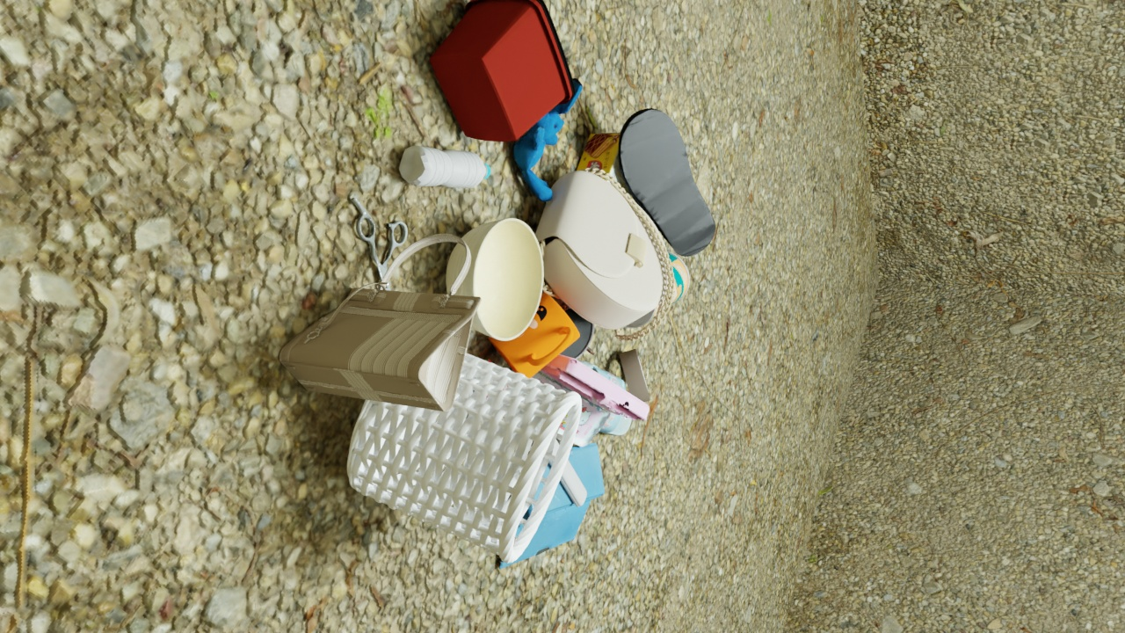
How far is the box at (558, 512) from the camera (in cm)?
123.7
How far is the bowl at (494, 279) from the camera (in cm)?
100.3
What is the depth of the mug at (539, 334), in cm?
105.8
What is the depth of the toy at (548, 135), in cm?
108.1
